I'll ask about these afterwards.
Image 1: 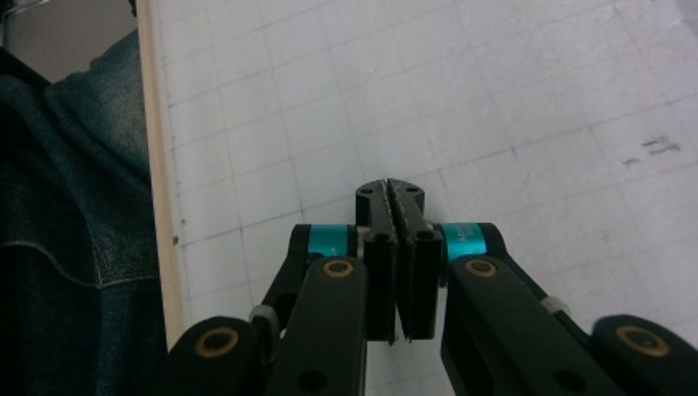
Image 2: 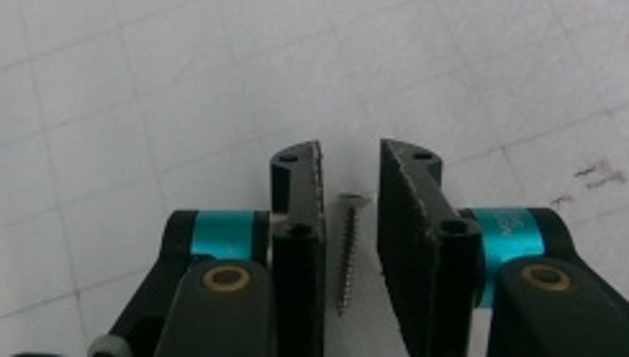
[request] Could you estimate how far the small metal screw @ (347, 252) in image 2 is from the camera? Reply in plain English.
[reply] It's 11.5 cm away.
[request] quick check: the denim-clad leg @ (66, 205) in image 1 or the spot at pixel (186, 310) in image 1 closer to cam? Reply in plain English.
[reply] The spot at pixel (186, 310) in image 1 is nearer the lens.
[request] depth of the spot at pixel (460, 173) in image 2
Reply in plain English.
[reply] 11.8 cm.
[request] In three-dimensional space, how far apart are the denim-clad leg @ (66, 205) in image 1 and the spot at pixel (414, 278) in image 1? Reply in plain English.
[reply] It comes to 22.8 cm.
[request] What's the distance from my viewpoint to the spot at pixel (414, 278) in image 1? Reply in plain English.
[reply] Roughly 7.7 cm.
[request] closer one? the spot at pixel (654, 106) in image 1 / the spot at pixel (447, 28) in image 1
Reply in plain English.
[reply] The nearer one is the spot at pixel (654, 106) in image 1.
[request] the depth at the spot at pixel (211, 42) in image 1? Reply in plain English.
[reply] It's about 14.9 cm away.
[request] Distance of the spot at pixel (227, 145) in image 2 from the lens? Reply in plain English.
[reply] Somewhere near 12.4 cm.
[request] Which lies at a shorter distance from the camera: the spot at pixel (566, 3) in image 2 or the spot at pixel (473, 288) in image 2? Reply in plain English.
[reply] the spot at pixel (473, 288) in image 2
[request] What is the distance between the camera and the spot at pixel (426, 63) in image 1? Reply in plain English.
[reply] Estimated at 12.7 cm.
